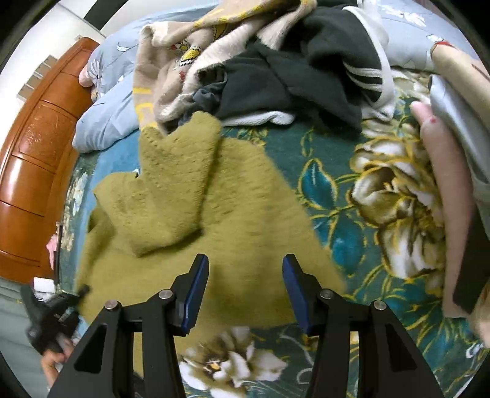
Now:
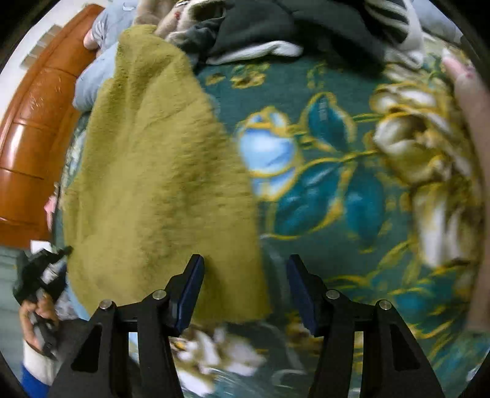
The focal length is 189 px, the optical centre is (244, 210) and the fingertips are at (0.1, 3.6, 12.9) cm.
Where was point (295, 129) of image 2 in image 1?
[294, 193]
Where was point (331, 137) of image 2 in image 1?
[320, 198]
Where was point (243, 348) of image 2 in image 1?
[269, 358]
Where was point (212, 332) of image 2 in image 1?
[243, 351]
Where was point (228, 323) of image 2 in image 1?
[254, 339]
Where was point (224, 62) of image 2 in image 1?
[228, 125]
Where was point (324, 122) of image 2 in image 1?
[315, 186]
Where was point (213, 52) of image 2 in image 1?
[218, 116]
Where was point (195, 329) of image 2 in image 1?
[228, 350]
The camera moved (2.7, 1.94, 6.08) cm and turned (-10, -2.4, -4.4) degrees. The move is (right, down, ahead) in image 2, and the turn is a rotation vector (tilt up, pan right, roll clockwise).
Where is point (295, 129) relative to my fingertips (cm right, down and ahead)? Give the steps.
Same point in image 1: (294, 193)
Lens distortion: too large to triangulate
Depth ≈ 15.6 cm
Right of the camera ≈ 4.7 cm
Down from the camera ≈ -7.4 cm
From the fingertips = (right, down, depth) - fingertips = (4.7, -7.4, 15.6) - (0.1, 3.6, 12.9) = (4.6, -11.0, 2.7) cm
If I closed now, would that point be between the fingertips? no
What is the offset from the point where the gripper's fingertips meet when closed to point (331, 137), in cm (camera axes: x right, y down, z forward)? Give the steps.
Same point in image 1: (320, 198)
Lens distortion: too large to triangulate
Depth ≈ 14.1 cm
Right of the camera ≈ 7.5 cm
Down from the camera ≈ -6.3 cm
From the fingertips = (right, down, depth) - fingertips = (7.5, -6.3, 14.1) - (0.1, 3.6, 12.9) = (7.4, -9.9, 1.2) cm
If I closed now, would that point be between the fingertips? no
